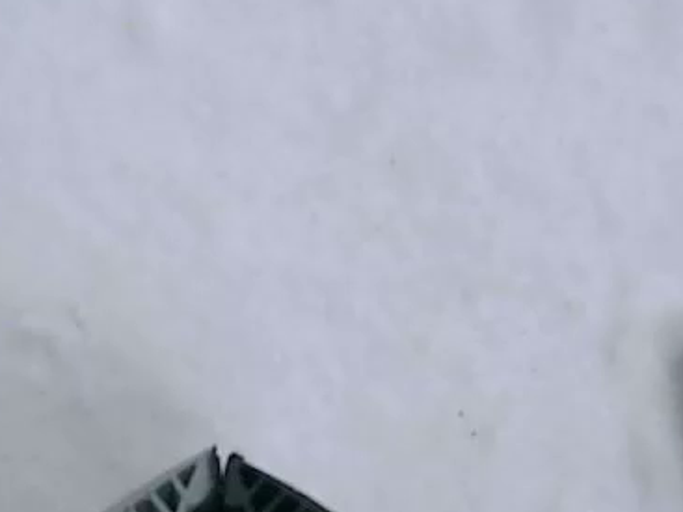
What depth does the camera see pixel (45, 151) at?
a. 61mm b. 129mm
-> b
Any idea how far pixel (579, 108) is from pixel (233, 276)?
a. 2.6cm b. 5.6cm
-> b
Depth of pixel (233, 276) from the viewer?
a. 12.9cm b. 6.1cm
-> a
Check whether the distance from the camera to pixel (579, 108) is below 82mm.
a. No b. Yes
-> a
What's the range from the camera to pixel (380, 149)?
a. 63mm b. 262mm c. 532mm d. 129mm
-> d
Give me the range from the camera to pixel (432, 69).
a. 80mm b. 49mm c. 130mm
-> c
